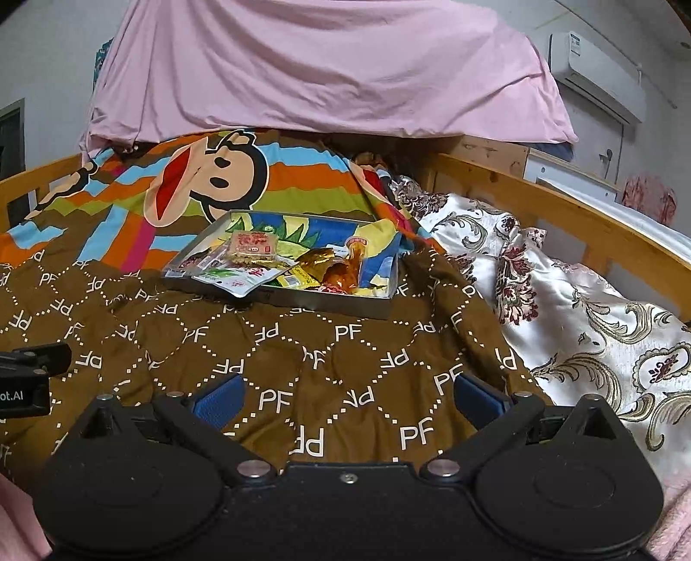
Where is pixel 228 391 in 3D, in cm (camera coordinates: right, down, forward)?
(-4.5, 3.5, 11.0)

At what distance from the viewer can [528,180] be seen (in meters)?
0.574

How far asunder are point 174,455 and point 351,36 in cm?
100.7

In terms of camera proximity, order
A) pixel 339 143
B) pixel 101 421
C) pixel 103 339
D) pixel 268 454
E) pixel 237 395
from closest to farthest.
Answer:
pixel 101 421, pixel 237 395, pixel 268 454, pixel 103 339, pixel 339 143

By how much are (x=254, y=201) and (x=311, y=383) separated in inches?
20.45

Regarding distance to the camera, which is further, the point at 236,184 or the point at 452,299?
the point at 236,184

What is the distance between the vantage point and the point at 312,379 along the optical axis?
0.305 m

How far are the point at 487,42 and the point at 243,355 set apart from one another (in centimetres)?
100.5

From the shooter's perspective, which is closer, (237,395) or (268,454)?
(237,395)

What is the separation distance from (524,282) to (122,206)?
0.746 m

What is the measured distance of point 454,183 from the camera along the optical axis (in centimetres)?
78.4

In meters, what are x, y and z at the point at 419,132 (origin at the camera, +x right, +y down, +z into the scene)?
(0.189, -0.452, 0.789)

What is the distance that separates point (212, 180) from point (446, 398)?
0.683m

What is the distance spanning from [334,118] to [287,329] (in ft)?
2.226

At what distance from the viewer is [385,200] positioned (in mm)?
675

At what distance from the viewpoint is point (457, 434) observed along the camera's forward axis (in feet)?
0.804

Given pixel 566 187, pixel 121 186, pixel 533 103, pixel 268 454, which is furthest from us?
pixel 533 103

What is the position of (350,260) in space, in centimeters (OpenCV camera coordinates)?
(0.1, -5.5, 48.8)

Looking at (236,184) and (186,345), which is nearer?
(186,345)

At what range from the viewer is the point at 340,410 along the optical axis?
0.895 ft

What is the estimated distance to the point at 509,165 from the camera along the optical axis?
0.602 metres

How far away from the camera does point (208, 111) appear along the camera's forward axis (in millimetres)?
780

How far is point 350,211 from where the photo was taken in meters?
0.683
